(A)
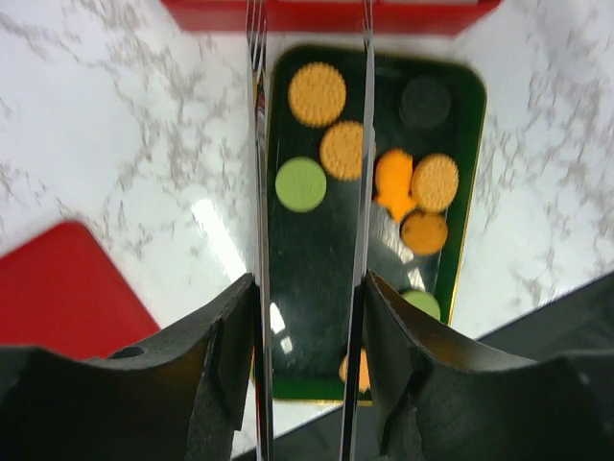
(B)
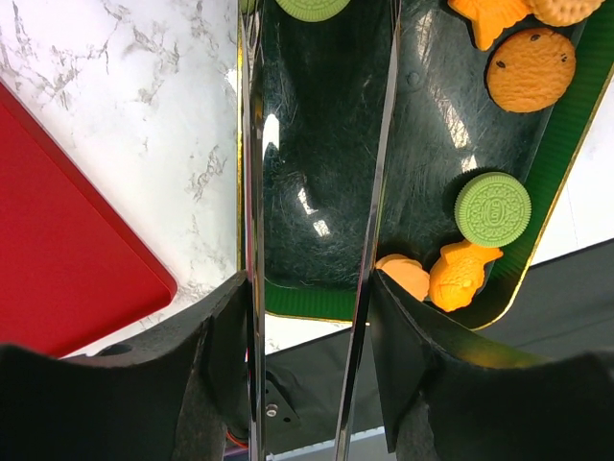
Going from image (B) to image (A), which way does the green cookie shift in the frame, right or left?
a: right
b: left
b: left

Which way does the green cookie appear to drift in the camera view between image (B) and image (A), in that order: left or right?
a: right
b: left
b: left

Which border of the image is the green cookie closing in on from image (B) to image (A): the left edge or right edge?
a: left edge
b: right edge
a: left edge

